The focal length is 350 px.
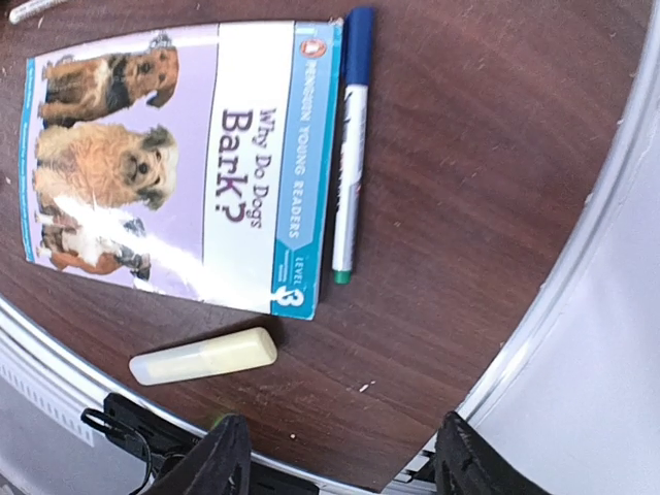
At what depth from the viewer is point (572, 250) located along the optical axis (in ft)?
0.586

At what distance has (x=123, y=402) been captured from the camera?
23.8 centimetres

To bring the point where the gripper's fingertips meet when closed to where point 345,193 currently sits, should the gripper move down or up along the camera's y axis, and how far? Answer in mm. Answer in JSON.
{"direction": "up", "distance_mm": 80}

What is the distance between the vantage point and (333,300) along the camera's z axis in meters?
0.198

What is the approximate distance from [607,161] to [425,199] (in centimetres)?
12.1

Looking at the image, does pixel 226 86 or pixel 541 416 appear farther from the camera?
pixel 541 416

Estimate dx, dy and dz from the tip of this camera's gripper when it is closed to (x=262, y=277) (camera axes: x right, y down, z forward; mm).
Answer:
(-40, -37, 90)

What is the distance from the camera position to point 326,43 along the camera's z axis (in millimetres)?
152

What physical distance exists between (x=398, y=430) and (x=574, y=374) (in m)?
0.127

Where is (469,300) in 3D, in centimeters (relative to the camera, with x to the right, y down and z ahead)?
(7.9, 3.2, 19.2)

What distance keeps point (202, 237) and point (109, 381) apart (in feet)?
0.579

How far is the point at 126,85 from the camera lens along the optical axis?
6.44 inches

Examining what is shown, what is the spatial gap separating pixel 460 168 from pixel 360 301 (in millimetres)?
92

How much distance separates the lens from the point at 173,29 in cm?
15.5

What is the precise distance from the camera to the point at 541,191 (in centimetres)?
17.1

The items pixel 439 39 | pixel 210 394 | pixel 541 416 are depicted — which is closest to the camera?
pixel 439 39

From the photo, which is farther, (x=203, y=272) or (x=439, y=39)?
(x=203, y=272)

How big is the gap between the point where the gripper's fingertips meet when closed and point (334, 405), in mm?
140

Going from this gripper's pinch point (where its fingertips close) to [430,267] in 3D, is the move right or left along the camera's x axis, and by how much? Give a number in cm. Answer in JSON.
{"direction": "right", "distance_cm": 5.1}

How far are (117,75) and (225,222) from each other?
0.115 meters

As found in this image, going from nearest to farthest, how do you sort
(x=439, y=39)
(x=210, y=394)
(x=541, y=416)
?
(x=439, y=39) → (x=541, y=416) → (x=210, y=394)

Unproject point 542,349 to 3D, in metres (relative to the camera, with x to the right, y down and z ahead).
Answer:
(0.137, 0.068, 0.196)

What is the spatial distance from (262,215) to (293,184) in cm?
2.3

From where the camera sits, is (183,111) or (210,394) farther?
(210,394)

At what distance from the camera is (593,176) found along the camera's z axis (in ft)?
0.543

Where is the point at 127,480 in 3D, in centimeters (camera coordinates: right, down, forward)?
(-23.1, 26.1, 28.0)

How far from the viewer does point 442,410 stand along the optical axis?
0.711 ft
